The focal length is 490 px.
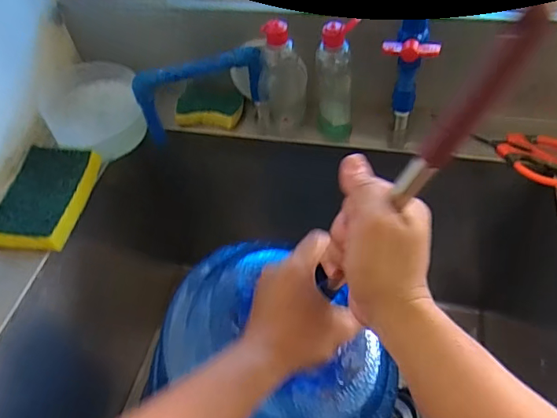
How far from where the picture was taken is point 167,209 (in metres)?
0.81

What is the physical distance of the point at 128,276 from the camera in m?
0.79

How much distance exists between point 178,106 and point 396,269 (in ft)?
1.74

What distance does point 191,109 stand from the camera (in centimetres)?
74.9

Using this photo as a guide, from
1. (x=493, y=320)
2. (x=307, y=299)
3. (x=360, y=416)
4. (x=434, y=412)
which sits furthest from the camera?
(x=493, y=320)

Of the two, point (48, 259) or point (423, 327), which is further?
point (48, 259)

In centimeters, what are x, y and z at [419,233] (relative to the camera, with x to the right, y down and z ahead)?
(9.1, 1.6, 31.4)

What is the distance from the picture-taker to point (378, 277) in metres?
0.31

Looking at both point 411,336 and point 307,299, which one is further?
point 307,299

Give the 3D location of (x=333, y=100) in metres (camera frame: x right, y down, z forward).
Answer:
(0.076, -0.150, 0.672)

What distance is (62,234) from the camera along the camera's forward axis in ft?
1.95

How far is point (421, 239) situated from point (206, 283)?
0.853 feet

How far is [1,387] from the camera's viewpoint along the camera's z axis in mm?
541

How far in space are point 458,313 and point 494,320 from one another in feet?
0.24

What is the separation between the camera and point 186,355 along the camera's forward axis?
467mm

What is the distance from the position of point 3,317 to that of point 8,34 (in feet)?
1.22

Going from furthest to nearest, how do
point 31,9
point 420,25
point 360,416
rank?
point 31,9, point 420,25, point 360,416

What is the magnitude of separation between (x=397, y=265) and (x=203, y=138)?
0.56 metres

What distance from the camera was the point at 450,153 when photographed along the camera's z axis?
286 millimetres

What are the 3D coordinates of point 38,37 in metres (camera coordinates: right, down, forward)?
(-0.344, -0.246, 0.696)

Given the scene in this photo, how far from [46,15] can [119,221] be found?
1.048ft

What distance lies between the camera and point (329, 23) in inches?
23.56

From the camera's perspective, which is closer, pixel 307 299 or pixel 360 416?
pixel 307 299
